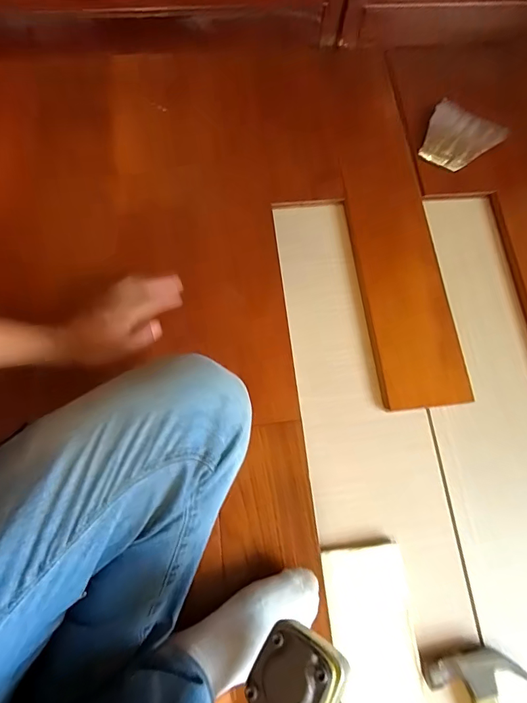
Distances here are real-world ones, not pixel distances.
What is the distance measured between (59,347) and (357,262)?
1.469ft

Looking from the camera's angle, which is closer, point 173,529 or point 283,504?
point 173,529

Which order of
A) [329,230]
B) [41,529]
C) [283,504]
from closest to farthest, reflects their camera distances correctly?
[41,529] → [283,504] → [329,230]

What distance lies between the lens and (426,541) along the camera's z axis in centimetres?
54.1

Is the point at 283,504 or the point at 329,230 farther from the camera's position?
the point at 329,230

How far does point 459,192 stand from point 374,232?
0.520 feet

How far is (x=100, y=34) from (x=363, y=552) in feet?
2.92

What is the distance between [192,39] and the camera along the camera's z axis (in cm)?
71.4

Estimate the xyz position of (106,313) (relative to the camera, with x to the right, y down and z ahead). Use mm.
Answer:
(-194, -47, 511)

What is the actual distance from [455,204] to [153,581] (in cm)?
69.2

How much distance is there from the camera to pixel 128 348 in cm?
53.0

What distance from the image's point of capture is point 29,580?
0.31m

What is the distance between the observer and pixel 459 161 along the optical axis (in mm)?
673

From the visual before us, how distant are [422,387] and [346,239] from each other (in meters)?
0.26

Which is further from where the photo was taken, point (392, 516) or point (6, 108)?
point (6, 108)

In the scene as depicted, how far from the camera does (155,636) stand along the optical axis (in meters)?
0.42

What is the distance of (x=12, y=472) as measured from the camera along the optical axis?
0.36 meters

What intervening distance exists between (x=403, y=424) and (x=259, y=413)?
8.05 inches

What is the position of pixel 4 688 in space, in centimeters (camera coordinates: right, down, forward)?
(-20.0, 26.1, 32.1)

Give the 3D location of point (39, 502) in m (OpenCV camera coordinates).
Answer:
(-0.179, 0.120, 0.330)

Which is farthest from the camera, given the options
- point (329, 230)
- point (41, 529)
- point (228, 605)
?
point (329, 230)

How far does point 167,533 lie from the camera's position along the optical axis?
1.236 feet

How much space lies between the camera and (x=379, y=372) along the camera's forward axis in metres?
0.60
